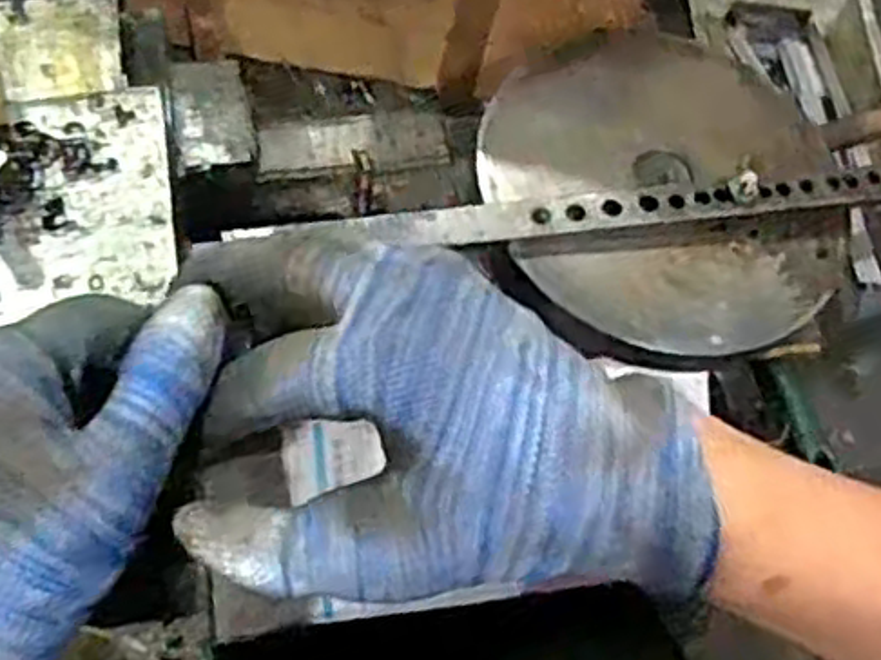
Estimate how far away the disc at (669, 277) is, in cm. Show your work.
Edge pixels: (474, 164), (836, 164)
Real size ≈ 18.4 cm
Size in pixels = 836 - 474 = 362 px
Focal length ≈ 1050 px
Depth = focal length * real size / size in pixels = 1050 * 18.4 / 362 = 53.4 cm
